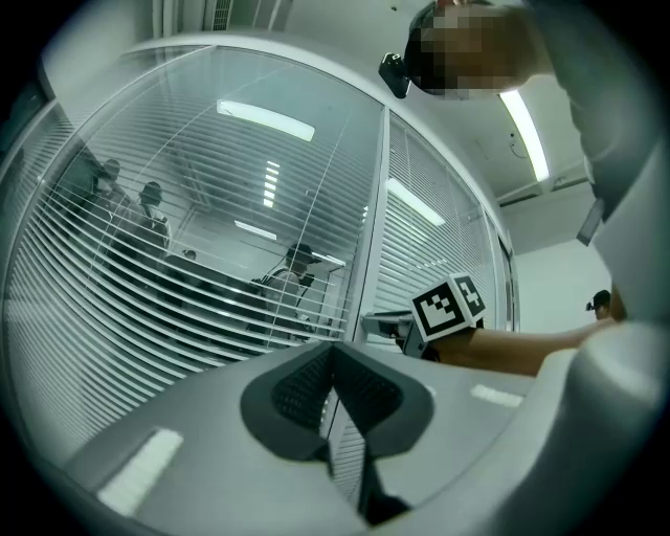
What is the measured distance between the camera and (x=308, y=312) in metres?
0.301

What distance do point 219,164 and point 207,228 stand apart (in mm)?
158

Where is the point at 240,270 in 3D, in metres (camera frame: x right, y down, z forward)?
(-0.173, 0.007, 0.261)

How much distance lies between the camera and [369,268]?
35.7 centimetres

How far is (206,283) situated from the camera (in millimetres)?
230

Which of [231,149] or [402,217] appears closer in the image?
[231,149]

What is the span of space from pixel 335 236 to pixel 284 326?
0.730 feet

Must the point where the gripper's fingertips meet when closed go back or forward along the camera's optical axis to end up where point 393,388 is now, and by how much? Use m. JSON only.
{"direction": "back", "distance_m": 0.055}

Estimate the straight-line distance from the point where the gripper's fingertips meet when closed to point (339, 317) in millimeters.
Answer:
228

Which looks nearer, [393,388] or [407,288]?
[393,388]

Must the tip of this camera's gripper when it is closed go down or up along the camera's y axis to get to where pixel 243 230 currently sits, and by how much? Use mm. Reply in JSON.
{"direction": "up", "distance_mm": 123}

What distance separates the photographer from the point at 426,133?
2.645 ft

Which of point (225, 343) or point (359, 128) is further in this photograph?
point (359, 128)

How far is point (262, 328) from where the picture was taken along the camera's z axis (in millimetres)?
262

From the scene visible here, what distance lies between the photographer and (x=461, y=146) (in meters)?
1.152

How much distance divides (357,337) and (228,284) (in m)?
0.268

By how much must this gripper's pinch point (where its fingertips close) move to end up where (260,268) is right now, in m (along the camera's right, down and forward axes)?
(-0.149, -0.050, 0.168)

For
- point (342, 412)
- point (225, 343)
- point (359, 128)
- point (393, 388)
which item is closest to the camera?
point (393, 388)

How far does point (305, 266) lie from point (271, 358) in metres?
0.253

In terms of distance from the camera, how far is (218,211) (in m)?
0.257

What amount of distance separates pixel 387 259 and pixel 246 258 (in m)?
0.339

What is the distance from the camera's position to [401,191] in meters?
0.512

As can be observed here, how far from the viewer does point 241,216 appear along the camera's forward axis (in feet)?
0.907

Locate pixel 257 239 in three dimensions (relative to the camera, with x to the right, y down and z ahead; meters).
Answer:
(-0.152, -0.054, 0.284)

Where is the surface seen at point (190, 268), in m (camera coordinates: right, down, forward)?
(-0.255, 0.003, 0.219)

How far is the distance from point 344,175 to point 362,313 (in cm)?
37.0

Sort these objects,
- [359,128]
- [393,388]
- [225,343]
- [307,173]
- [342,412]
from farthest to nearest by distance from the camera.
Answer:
1. [359,128]
2. [307,173]
3. [342,412]
4. [225,343]
5. [393,388]
